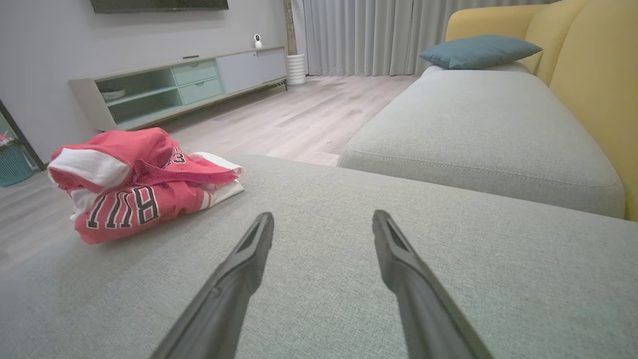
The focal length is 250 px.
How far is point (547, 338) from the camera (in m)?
0.164
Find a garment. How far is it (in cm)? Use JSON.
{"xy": [134, 185], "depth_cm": 30.1}
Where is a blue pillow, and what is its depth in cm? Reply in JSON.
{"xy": [478, 50], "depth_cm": 126.4}
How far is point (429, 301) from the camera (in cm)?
6.6
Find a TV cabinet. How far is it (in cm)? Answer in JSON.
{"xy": [189, 82], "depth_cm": 200.6}
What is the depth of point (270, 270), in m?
0.244
